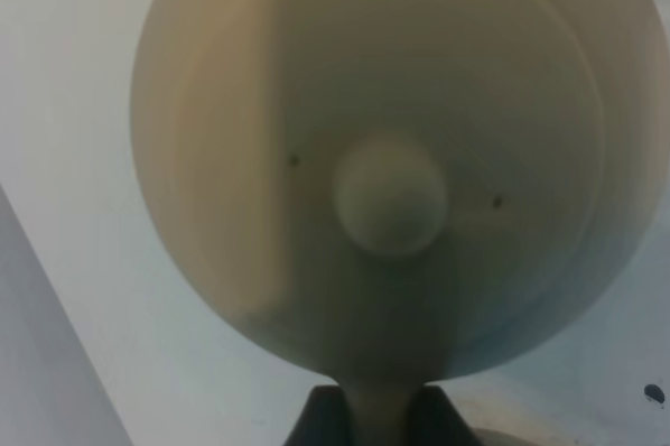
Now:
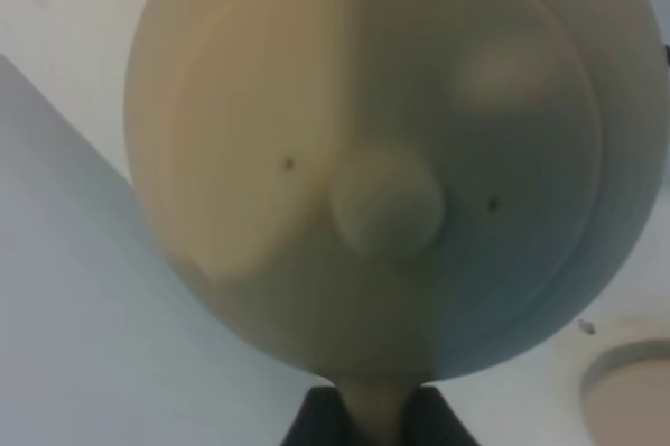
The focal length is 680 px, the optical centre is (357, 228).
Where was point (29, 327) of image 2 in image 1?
out of view
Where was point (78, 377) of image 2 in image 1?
out of view
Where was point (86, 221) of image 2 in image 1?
out of view
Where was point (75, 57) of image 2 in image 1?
out of view
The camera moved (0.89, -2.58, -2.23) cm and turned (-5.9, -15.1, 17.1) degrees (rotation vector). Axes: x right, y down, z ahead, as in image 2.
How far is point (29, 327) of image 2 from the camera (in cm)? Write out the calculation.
Match in image 1: out of view, so can't triangulate
Depth ~ 40.5 cm
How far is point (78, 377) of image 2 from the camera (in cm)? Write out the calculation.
Match in image 1: out of view, so can't triangulate
Depth ~ 41.0 cm
